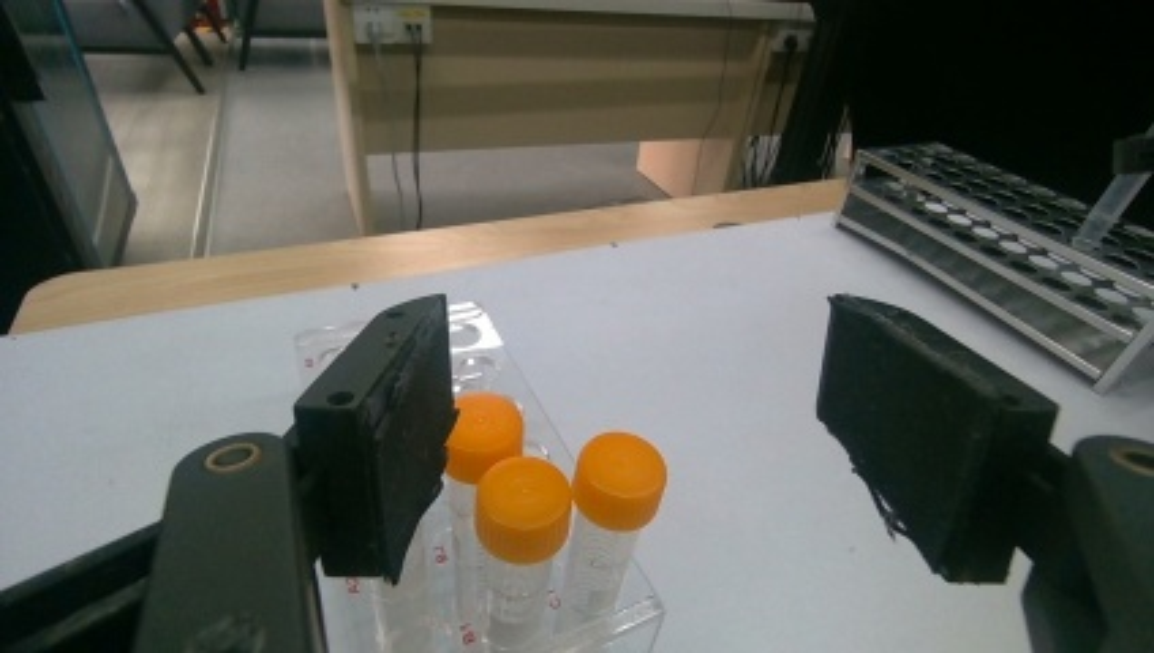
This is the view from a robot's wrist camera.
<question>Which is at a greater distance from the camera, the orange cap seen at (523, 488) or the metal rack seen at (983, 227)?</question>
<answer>the metal rack</answer>
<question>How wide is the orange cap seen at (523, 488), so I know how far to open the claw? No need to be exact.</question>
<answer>2 cm</answer>
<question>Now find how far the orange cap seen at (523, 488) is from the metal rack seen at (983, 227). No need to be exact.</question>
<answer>46 cm</answer>
